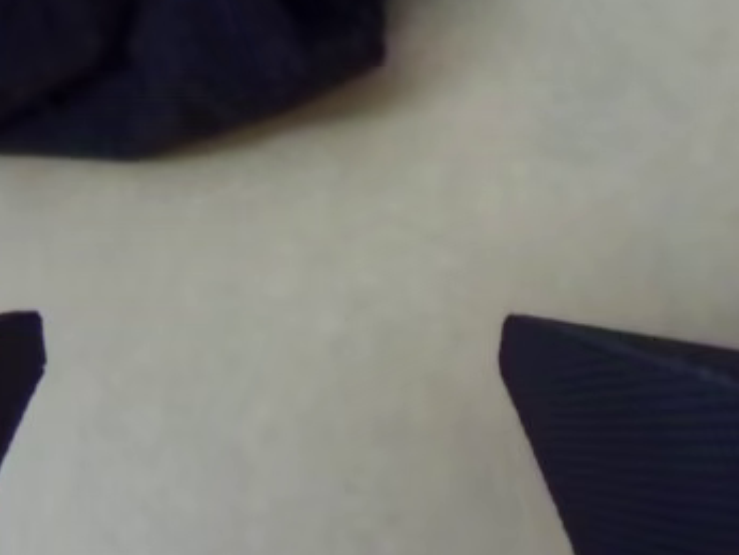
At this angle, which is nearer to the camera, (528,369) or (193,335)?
(528,369)

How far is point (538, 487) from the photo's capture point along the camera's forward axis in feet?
0.503

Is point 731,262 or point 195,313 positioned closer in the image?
point 731,262

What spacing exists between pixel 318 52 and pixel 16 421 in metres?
0.104

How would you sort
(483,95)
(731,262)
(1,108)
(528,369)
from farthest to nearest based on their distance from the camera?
(1,108), (483,95), (731,262), (528,369)

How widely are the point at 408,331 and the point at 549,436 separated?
0.233 feet

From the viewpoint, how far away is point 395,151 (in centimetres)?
18.2

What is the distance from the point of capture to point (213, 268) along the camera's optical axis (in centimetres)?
18.6

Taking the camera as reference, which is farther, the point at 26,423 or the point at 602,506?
the point at 26,423

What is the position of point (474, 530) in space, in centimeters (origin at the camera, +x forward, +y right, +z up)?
(15.4, 2.4, -5.6)

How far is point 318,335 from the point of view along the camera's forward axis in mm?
174

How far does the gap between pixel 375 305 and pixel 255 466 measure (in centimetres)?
4.7

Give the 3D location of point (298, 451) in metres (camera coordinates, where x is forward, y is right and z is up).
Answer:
(0.168, -0.016, -0.041)

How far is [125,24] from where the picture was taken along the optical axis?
0.182 m

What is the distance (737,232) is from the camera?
0.508 ft

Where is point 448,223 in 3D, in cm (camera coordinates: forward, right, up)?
(17.4, 1.9, 1.2)

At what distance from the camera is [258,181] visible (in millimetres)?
189

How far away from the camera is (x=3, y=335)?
9.0cm

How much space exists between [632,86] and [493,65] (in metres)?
0.036

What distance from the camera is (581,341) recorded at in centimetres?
9.1

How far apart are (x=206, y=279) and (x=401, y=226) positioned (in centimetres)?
5.1

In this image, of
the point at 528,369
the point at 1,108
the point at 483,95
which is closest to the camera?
the point at 528,369

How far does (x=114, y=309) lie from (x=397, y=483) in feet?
0.287
